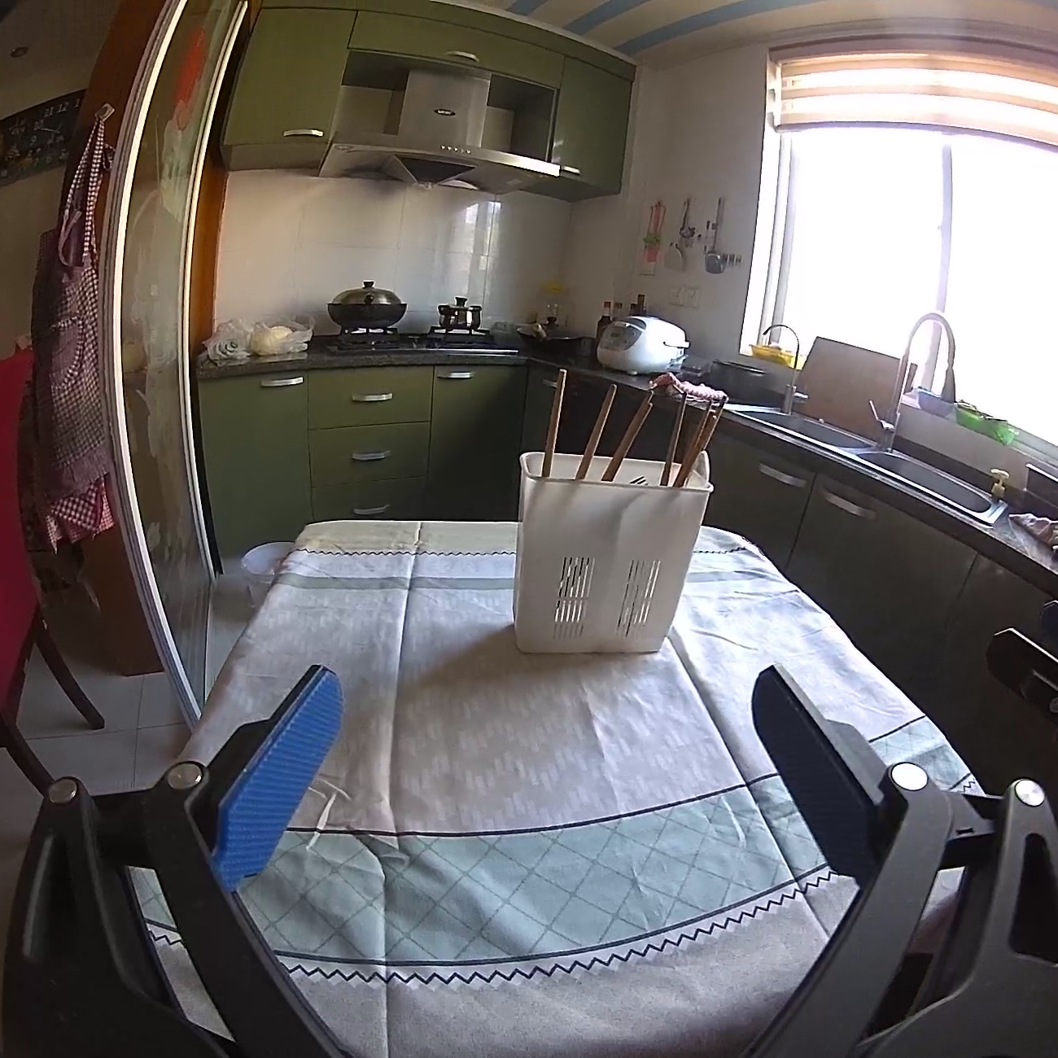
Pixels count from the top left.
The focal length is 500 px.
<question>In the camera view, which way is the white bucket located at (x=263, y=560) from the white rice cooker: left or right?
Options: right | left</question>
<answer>left</answer>
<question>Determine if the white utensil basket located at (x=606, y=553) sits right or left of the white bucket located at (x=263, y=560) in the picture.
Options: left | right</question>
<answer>right</answer>
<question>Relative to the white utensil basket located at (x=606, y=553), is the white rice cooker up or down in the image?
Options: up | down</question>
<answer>up</answer>
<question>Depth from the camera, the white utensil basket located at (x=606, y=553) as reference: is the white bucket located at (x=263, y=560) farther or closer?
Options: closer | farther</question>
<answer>farther</answer>
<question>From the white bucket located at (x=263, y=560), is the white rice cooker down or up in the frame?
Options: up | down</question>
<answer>up</answer>
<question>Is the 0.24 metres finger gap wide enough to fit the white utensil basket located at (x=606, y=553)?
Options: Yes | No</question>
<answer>Yes</answer>
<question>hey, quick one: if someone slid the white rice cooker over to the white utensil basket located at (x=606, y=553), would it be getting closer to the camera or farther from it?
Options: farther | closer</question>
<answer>closer</answer>
